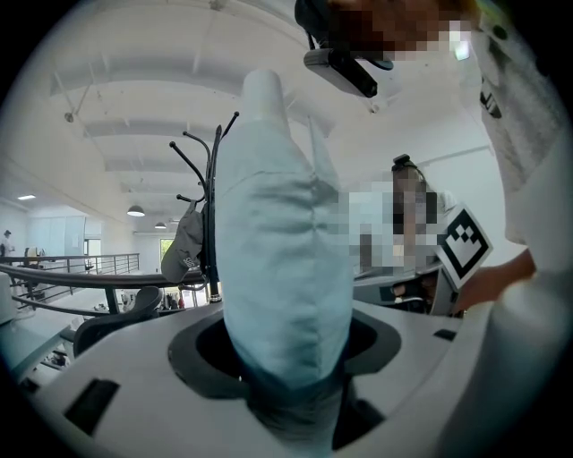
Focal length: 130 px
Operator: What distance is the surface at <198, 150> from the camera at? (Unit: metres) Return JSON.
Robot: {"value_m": 2.954}
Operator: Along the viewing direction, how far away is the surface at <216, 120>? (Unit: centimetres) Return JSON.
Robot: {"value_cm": 227.9}
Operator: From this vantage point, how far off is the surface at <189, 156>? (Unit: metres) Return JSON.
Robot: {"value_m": 3.010}
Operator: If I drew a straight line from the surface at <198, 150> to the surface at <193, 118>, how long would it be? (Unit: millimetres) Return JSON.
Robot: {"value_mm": 1002}
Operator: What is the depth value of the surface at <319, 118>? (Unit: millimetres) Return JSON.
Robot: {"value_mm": 2427}
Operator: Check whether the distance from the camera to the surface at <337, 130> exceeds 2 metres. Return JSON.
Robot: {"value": true}
